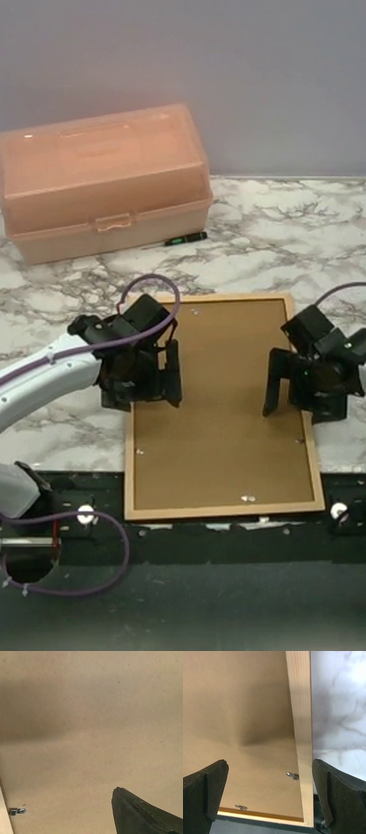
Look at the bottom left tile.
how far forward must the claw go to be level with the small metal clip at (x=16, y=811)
2.7 cm
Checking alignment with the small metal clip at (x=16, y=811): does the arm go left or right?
Left
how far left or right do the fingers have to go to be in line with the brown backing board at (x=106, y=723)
4.3 cm to the right
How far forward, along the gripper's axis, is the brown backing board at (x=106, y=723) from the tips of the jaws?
6.5 cm
